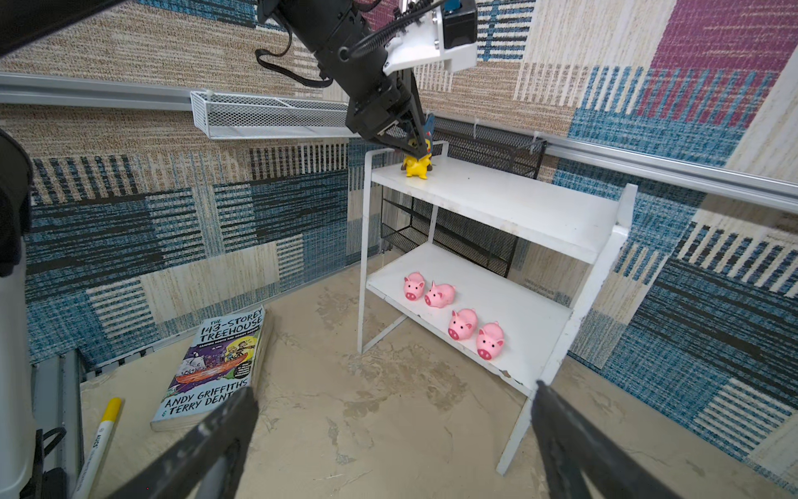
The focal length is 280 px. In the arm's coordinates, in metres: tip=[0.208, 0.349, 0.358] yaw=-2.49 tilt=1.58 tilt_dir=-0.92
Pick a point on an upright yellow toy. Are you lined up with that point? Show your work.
Upright yellow toy: pixel (417, 166)
Going straight down, the gripper lands: below the image
Error right in the image ≈ 0.035 m
Error up in the image ≈ 0.311 m
Image right, in the arm's axes = (cos(yaw), sin(yaw)) = (cos(-2.49), sin(-2.49)) = (-0.795, -0.606)
Image up, in the arm's axes = (-sin(yaw), cos(yaw)) = (0.606, -0.795)
Move = error right × image right + error up × image up = 0.035 × (-0.795, -0.606) + 0.311 × (0.606, -0.795) = (0.161, -0.268) m
New position = tip + move = (0.208, 0.349) + (0.161, -0.268) = (0.369, 0.081) m
Distance to move = √(0.161² + (-0.268)²) = 0.313 m
Lined up (within 0.02 m)? 0.313 ≥ 0.02, so no
